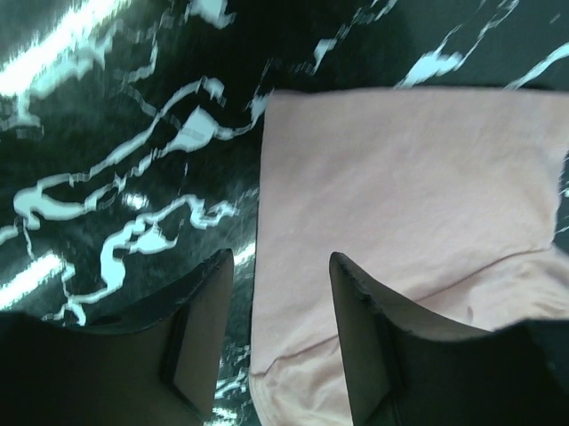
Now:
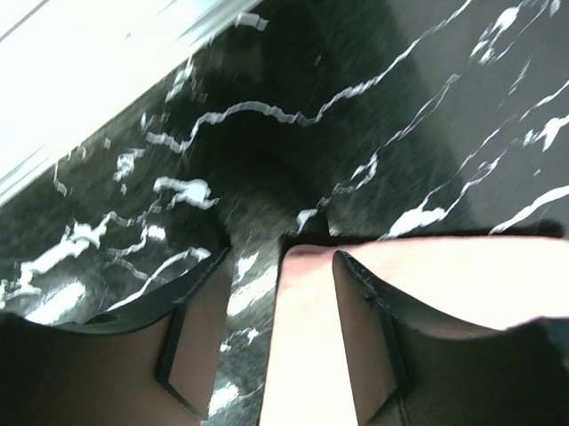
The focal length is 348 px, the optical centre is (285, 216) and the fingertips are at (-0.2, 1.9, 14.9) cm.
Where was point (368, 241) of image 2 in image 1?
[385, 88]
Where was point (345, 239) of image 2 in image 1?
[362, 82]
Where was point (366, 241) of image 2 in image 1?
[383, 88]
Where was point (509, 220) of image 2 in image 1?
[524, 76]
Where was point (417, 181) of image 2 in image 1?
[437, 17]
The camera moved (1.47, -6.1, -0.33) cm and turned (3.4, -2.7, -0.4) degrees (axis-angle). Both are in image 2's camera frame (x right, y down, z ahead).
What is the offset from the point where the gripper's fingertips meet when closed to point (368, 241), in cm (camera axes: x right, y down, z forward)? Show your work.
In image 1: (385, 88)
Lens distortion: small
Corrected for the turn = (385, 88) rotated by (-3.4, 2.7, 0.4) degrees = (402, 110)
Disparity in y = 110 - 241 = -131 px
Pixels from centre = 110 - 216 = -106 px
Depth = (focal length · move down - pixels from centre · move ahead) / disparity = (348 · (-6.1) - (-106) · (-0.33)) / (-131) = (-2122.8 - 34.98) / (-131) = -2157.78 / (-131) = 16.5 cm
Right of the camera = (x - centre x) · depth / focal length = (368 - 285) · 16.5 / 348 = 3.9 cm
Down from the camera = (y - centre y) · depth / focal length = (241 - 216) · 16.5 / 348 = 1.2 cm
Offset = (right, down, depth) - fingertips = (3.9, 1.2, 16.5) - (-0.2, 1.9, 14.9) = (4.1, -0.7, 1.6) cm
If I closed now, would that point be between the fingertips? no
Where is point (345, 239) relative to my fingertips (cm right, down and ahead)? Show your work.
In image 1: (362, 82)
Lens distortion: small
Corrected for the turn = (362, 82) rotated by (-3.4, 2.7, 0.4) degrees = (378, 104)
Disparity in y = 104 - 239 = -135 px
Pixels from centre = 104 - 216 = -112 px
Depth = (focal length · move down - pixels from centre · move ahead) / disparity = (348 · (-6.1) - (-112) · (-0.33)) / (-135) = (-2122.8 - 36.96) / (-135) = -2159.76 / (-135) = 16.0 cm
Right of the camera = (x - centre x) · depth / focal length = (345 - 285) · 16.0 / 348 = 2.8 cm
Down from the camera = (y - centre y) · depth / focal length = (239 - 216) · 16.0 / 348 = 1.1 cm
Offset = (right, down, depth) - fingertips = (2.8, 1.1, 16.0) - (-0.2, 1.9, 14.9) = (3.0, -0.8, 1.1) cm
If I closed now, would that point be between the fingertips? maybe
